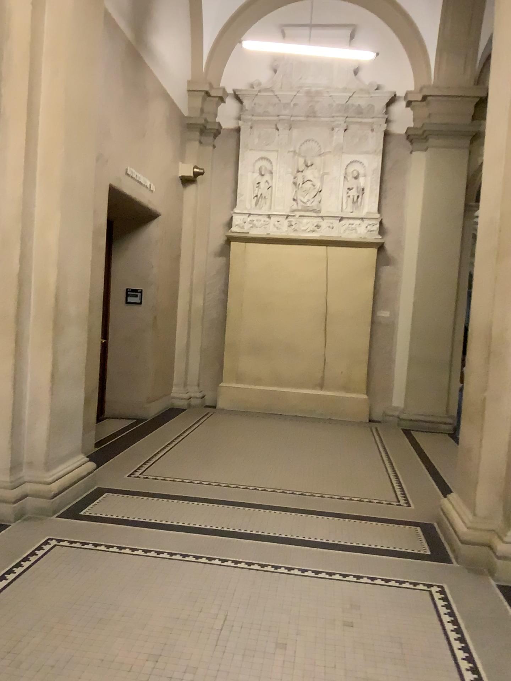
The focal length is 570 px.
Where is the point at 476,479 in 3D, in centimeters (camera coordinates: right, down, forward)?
(141, 90, 364)

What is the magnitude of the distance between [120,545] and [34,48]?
3.30m

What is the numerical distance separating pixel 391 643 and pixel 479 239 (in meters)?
2.64

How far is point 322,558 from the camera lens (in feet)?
11.5

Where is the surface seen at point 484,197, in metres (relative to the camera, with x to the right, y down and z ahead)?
(1.55, -0.96, 3.87)

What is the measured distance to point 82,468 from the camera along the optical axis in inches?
178

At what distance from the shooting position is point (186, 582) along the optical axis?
3074 mm

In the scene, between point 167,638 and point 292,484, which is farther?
point 292,484

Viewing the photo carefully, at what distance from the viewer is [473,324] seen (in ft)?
12.9

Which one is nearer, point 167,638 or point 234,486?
point 167,638

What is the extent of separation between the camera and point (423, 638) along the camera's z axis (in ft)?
8.83

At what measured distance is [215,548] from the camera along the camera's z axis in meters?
3.55

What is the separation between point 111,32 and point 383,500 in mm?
4412

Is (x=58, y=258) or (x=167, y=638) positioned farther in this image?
(x=58, y=258)

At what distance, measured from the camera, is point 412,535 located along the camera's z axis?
3.96 m

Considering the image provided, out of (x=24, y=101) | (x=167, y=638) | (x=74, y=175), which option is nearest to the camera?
(x=167, y=638)

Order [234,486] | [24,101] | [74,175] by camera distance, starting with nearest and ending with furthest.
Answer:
1. [24,101]
2. [74,175]
3. [234,486]

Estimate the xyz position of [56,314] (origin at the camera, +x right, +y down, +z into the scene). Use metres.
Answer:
(-1.42, -0.17, 4.03)

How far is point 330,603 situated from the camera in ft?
9.65

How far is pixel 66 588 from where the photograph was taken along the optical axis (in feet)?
9.62

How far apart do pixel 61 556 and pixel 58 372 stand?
4.47ft

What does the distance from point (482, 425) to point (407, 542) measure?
0.94 metres

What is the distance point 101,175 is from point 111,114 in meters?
0.58
